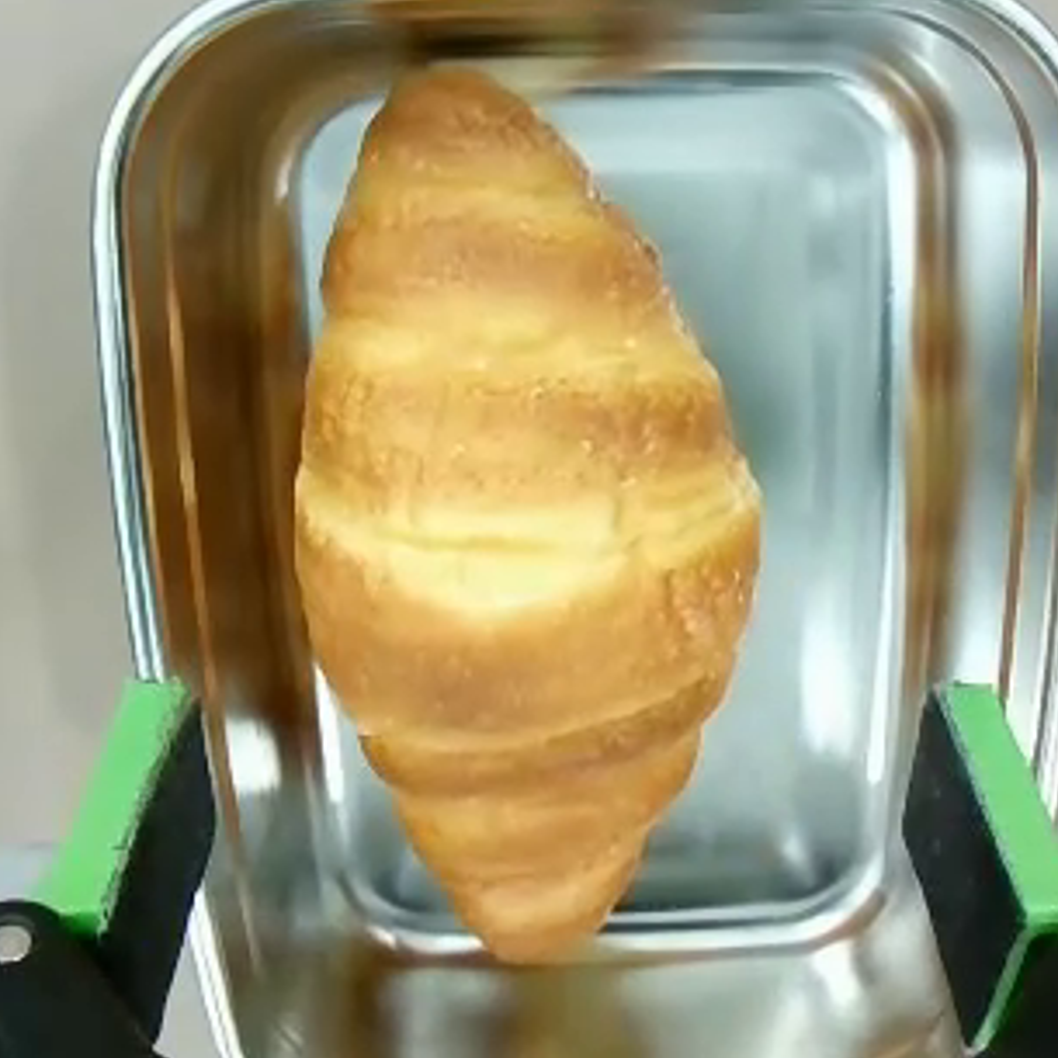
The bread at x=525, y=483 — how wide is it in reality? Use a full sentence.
The width of the bread at x=525, y=483 is 6.5 centimeters.

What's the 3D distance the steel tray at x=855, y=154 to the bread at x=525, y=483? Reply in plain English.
Straight-line distance, the steel tray at x=855, y=154 to the bread at x=525, y=483: 8.0 centimeters.

